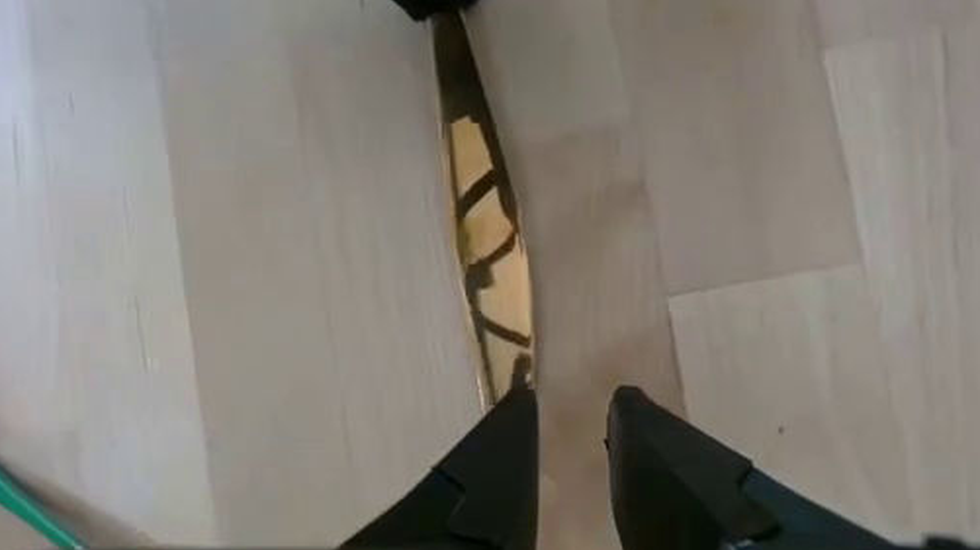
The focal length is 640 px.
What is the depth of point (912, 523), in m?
0.145
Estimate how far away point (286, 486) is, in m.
0.181
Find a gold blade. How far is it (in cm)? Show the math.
Location: (493, 259)
Edge pixels: (453, 212), (517, 201)
Span in pixels = sqrt((517 - 453)^2 + (212 - 201)^2) = 65 px
Physical span: about 1.8 cm
Depth = focal length * physical span / span in pixels = 640 * 1.8 / 65 = 17.7 cm
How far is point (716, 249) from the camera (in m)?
0.157
